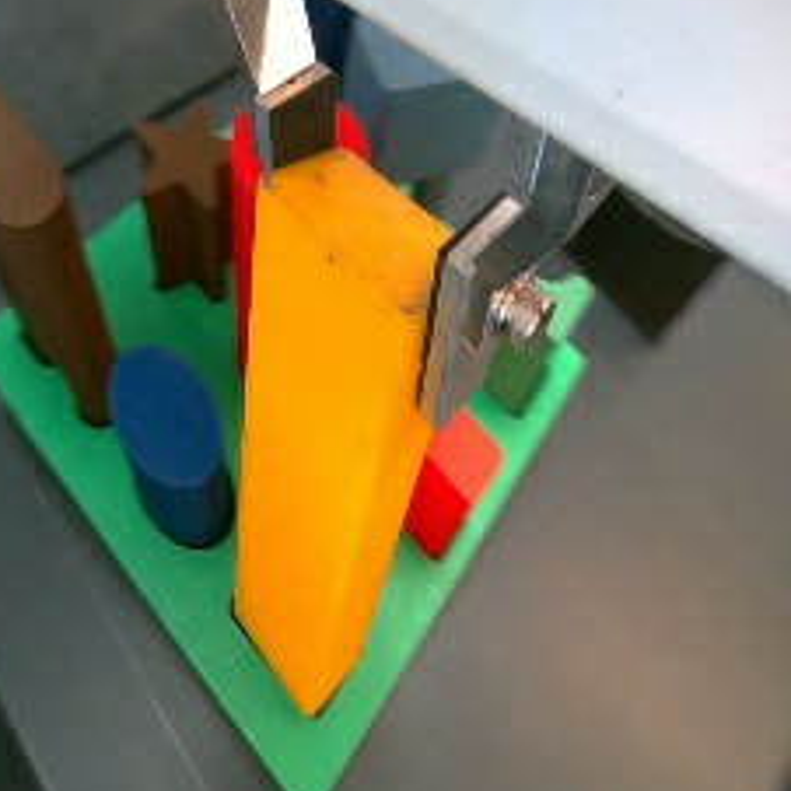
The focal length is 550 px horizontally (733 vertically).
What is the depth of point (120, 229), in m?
0.307
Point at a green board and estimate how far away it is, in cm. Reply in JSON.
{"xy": [190, 593], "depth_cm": 24.6}
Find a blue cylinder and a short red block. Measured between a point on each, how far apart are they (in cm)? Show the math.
Blue cylinder: at (162, 414), depth ≈ 21.9 cm
Short red block: at (460, 463), depth ≈ 22.3 cm
Gap across the image ≈ 12.1 cm
Depth gap = 22.3 − 21.9 = 0.4 cm
Distance = √(gap across the image² + depth gap²) = √(12.1² + 0.4²) = 12.1 cm
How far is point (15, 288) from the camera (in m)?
0.221
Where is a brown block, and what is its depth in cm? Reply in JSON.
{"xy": [12, 190], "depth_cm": 18.9}
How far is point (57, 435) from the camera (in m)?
0.263
